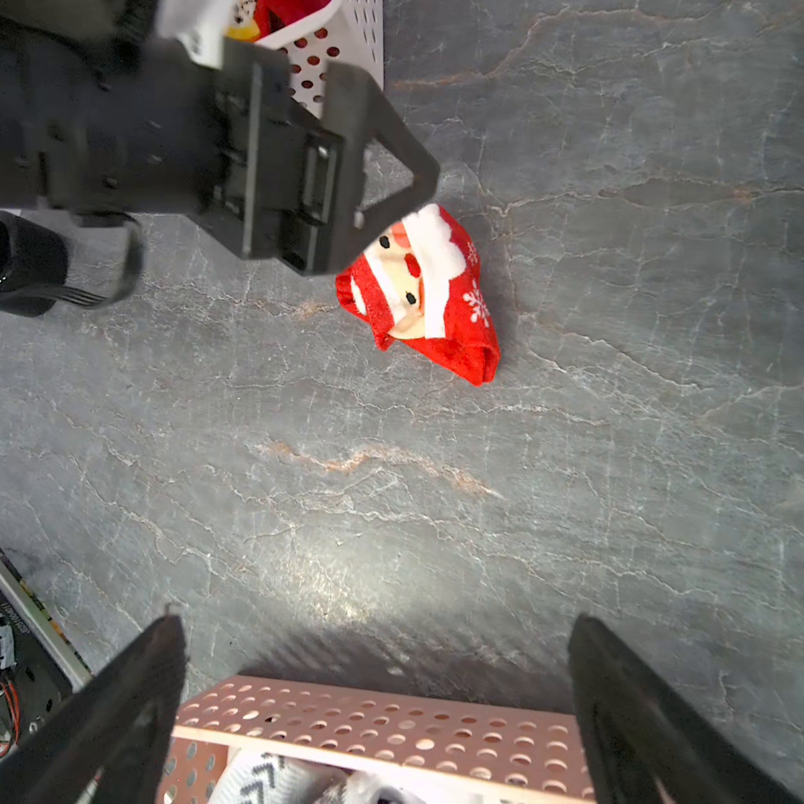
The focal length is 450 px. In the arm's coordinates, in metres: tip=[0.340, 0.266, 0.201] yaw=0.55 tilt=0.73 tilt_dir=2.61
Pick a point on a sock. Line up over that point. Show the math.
Sock: pixel (420, 293)
Going straight down, the gripper lands at: (497, 535)
Offset right in the image ≈ -0.034 m
Offset up in the image ≈ 0.131 m
Image right, in the arm's axes = (cos(yaw), sin(yaw)) = (cos(0.55), sin(0.55)) = (0.853, 0.523)
Image up, in the arm's axes = (-sin(yaw), cos(yaw)) = (-0.523, 0.853)
Move = offset right × image right + offset up × image up = -0.034 × (0.853, 0.523) + 0.131 × (-0.523, 0.853) = (-0.098, 0.094) m
Goal = tip + move = (0.340, 0.266) + (-0.098, 0.094) = (0.242, 0.360) m
Length of the move = √((-0.098)² + 0.094²) = 0.136 m
Lined up already (within 0.02 m)? 0.136 ≥ 0.02, so no
